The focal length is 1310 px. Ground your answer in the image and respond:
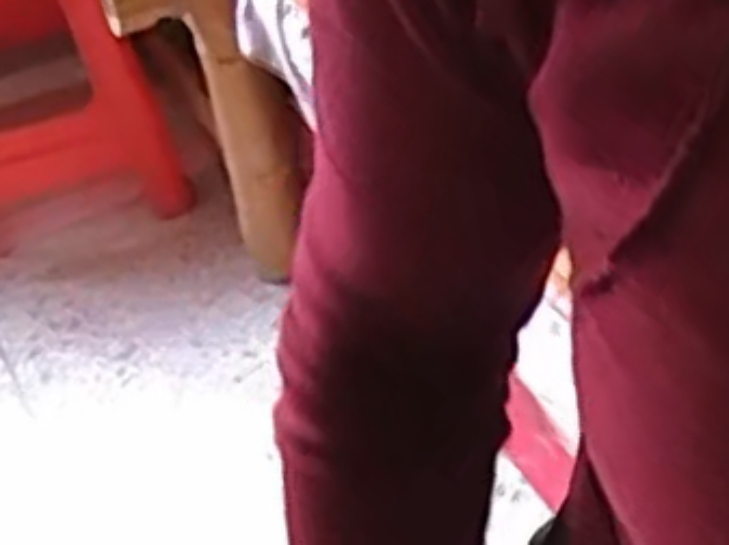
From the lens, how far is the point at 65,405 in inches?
63.86

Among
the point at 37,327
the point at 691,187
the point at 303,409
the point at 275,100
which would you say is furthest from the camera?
the point at 37,327

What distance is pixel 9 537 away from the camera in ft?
5.07

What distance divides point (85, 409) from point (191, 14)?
0.50 meters

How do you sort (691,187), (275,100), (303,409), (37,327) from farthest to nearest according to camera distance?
1. (37,327)
2. (275,100)
3. (303,409)
4. (691,187)

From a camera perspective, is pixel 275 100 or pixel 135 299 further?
pixel 135 299

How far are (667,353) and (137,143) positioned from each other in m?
1.61

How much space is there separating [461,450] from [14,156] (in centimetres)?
136.0

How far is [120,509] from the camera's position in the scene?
61.70 inches

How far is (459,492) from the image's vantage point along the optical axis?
47.9 centimetres

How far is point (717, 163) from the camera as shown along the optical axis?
208 mm

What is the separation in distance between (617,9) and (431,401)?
252mm

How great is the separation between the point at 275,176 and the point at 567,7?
4.442ft

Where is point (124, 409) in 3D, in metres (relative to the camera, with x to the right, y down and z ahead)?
(-0.284, 0.165, 1.618)

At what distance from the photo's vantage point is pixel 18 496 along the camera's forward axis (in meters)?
1.57

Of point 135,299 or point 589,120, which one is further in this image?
point 135,299

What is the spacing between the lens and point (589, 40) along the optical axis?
0.742ft

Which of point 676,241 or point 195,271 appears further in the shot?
point 195,271

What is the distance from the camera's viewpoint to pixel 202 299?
1.69m

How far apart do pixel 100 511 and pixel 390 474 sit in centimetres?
117.3

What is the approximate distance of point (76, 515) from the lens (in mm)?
1564

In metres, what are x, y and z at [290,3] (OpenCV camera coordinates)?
(-0.071, -0.267, 1.320)

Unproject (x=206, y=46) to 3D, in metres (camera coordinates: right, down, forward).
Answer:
(-0.168, -0.245, 1.452)
